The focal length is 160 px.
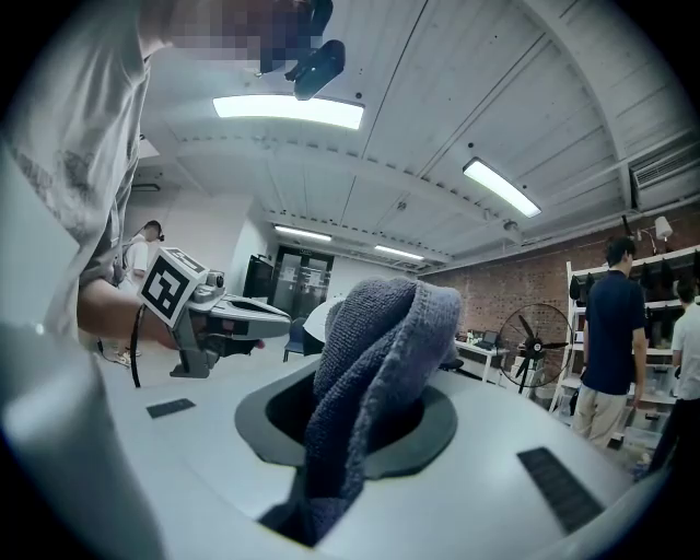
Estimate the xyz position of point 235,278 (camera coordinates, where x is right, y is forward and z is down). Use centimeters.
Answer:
(-222.4, 285.2, 2.0)

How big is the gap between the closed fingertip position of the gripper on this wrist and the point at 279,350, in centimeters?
376.1

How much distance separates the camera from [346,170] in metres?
1.736

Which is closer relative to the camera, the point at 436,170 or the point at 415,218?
the point at 436,170

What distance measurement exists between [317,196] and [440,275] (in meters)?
3.971

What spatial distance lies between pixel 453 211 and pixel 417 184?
991 mm

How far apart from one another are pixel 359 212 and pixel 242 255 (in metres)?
2.452

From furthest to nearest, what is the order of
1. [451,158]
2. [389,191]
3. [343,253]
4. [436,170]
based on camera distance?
[343,253]
[389,191]
[436,170]
[451,158]

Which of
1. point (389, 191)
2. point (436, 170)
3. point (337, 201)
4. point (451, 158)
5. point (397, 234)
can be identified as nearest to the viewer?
point (451, 158)

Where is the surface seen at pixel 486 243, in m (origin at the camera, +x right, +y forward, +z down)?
(2.973, 3.019, -0.746)

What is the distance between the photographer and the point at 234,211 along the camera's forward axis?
8.767 feet

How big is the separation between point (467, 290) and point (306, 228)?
4.080m

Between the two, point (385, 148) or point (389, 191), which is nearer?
point (385, 148)

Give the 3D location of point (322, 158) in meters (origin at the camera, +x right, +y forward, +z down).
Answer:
(-0.330, 1.675, -1.386)

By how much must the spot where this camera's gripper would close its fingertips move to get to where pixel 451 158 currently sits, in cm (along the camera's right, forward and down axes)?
(111.0, 132.0, -136.3)

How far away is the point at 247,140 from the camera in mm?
1509

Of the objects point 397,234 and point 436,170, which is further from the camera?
point 397,234

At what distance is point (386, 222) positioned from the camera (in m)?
3.250

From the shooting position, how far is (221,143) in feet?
4.750

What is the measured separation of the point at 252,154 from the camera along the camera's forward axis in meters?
1.587

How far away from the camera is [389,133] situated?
134.7cm

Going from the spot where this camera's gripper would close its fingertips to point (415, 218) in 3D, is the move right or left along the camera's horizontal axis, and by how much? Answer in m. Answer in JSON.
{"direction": "right", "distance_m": 1.195}

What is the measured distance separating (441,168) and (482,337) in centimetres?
298.9

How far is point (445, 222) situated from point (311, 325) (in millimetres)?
2831

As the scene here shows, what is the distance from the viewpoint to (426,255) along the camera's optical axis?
161.90 inches

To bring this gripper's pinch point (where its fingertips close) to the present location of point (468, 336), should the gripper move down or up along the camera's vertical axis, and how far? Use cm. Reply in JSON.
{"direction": "down", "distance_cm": 116.9}

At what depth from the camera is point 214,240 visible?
2567 millimetres
